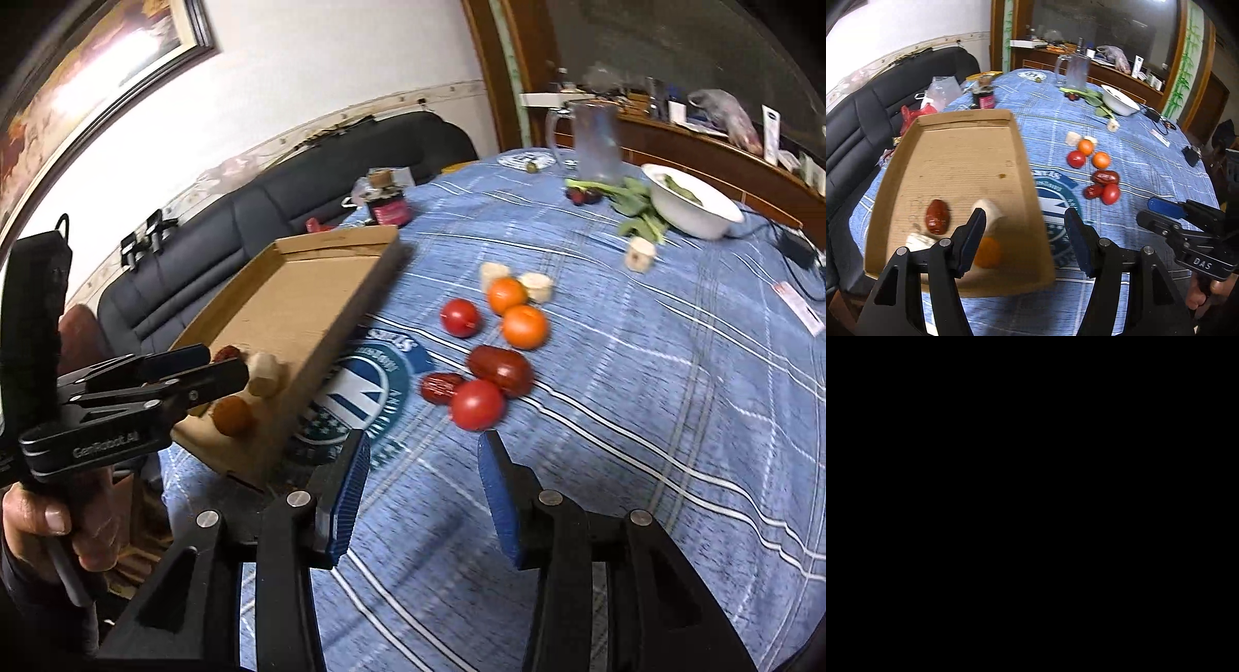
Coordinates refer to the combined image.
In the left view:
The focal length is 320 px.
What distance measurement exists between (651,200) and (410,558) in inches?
18.33

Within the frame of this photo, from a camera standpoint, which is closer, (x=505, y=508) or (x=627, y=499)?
(x=505, y=508)

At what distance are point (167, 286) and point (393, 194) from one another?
3.522 feet

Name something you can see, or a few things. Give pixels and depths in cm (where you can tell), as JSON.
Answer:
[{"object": "dark jar", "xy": [387, 204], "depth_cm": 40.4}, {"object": "glass mug", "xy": [594, 140]}, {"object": "cardboard tray", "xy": [310, 289], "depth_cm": 35.3}, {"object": "white bowl", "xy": [692, 207]}]

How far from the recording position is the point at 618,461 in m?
0.150

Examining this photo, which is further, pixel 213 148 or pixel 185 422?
pixel 213 148

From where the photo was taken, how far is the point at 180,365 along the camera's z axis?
0.177 metres

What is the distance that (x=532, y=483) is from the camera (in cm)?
8.5

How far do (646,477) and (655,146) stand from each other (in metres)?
0.984

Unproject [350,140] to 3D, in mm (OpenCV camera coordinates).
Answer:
(-288, -867, 1052)

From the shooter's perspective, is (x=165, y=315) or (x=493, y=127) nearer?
(x=165, y=315)

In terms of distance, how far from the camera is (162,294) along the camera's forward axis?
36.07 inches

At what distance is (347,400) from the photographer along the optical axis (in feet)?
0.764

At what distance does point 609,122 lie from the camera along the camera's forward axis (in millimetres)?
302

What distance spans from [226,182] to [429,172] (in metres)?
0.829

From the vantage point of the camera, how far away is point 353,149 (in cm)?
105.5

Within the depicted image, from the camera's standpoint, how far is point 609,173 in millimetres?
364

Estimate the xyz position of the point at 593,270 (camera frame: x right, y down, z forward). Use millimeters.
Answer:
(151, -75, 244)
